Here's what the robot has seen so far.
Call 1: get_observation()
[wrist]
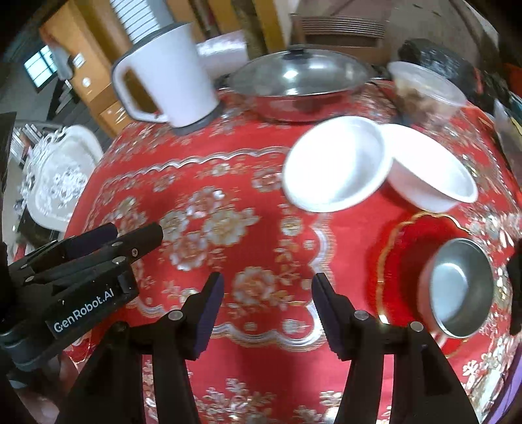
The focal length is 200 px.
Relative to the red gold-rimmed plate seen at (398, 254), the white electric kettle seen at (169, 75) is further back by 8.3 centimeters.
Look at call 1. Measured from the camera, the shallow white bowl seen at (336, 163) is 24.2 centimeters away.
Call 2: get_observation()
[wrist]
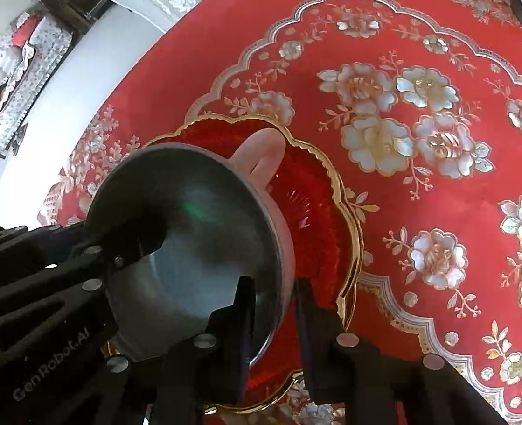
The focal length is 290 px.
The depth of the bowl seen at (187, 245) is 14.3 centimeters.
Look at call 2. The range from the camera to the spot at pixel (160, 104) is 31.6 centimeters.
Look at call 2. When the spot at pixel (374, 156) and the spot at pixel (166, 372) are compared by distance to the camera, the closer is the spot at pixel (166, 372).
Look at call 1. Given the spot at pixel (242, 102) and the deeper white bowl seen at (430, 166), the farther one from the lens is the spot at pixel (242, 102).
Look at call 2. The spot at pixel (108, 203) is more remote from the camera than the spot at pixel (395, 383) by 6.2 centimeters.
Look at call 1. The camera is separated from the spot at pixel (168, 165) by 35.1 centimeters.
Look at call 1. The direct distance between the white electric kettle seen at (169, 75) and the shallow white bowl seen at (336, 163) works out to 33.5 centimeters.
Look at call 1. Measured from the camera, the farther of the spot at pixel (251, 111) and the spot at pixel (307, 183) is the spot at pixel (251, 111).
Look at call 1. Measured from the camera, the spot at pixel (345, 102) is 25.7 centimeters away.
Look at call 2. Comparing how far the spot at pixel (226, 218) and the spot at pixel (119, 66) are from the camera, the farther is the spot at pixel (119, 66).
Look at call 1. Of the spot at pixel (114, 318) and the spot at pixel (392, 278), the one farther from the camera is the spot at pixel (114, 318).
